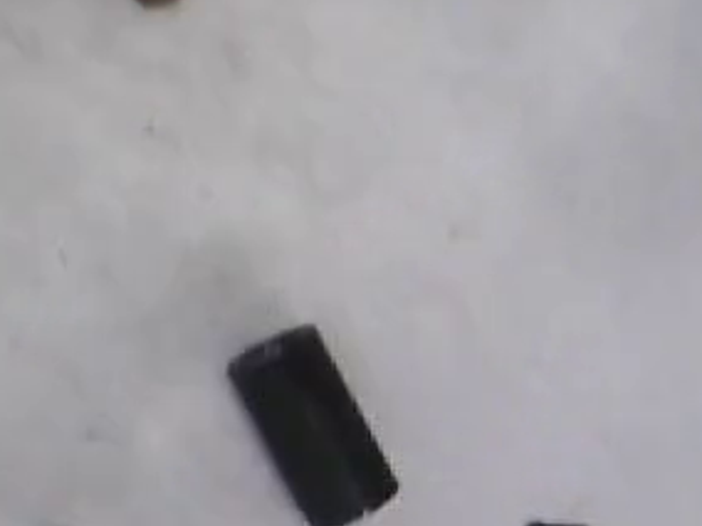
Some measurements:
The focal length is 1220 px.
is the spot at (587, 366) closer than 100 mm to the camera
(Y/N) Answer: N.
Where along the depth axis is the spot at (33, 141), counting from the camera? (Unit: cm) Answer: The spot at (33, 141) sits about 20.4 cm away.
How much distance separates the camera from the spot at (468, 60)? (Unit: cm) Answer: Its depth is about 24.9 cm.
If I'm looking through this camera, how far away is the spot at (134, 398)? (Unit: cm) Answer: Around 20.3 cm.
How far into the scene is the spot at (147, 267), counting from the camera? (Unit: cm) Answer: Its depth is about 20.9 cm.
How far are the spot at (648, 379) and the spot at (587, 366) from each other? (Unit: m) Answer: About 0.015 m apart.
